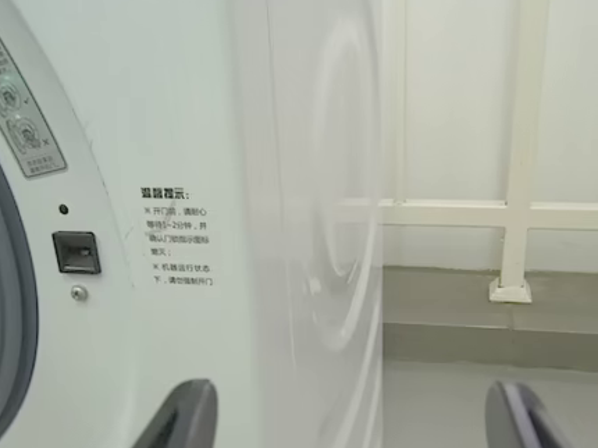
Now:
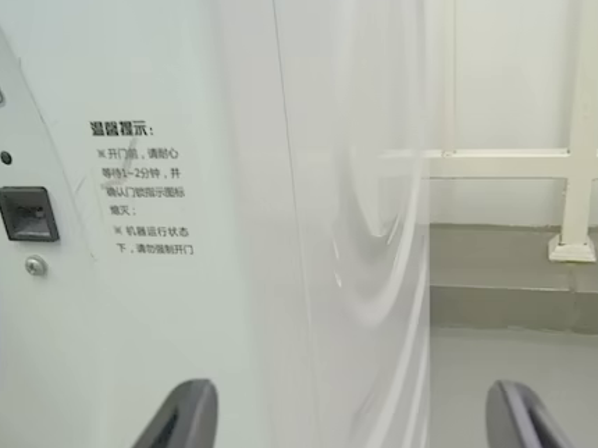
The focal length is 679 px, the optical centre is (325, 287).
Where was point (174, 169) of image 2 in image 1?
[202, 223]
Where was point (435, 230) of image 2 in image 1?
[388, 271]
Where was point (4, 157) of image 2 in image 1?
[62, 209]
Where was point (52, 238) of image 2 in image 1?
[95, 271]
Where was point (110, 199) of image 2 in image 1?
[151, 243]
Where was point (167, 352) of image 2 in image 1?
[183, 362]
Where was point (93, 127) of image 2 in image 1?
[143, 191]
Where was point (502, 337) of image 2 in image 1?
[448, 370]
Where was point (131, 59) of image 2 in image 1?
[176, 144]
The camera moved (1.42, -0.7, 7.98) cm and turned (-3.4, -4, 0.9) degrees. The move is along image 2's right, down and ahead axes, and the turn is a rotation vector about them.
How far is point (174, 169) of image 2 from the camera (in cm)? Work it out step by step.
Same point in image 1: (202, 223)
Lens distortion: small
Corrected for the turn = (202, 223) rotated by (3.4, 4, -0.9) degrees = (248, 184)
Parallax in x = 248 - 174 = 74 px
Pixels from centre = 248 - 325 = -77 px
Depth = (focal length * move right - pixels from centre * move ahead) / parallax = (679 * 1.42 - (-77) * 7.98) / 74 = (964.18 - (-614.46)) / 74 = 1578.64 / 74 = 21.3 cm
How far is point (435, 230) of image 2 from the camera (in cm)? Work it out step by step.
Same point in image 1: (388, 271)
Lens distortion: small
Corrected for the turn = (388, 271) rotated by (3.4, 4, -0.9) degrees = (436, 229)
Parallax in x = 436 - 435 = 1 px, too small to triangulate
Estimated depth ≈ 111.5 cm
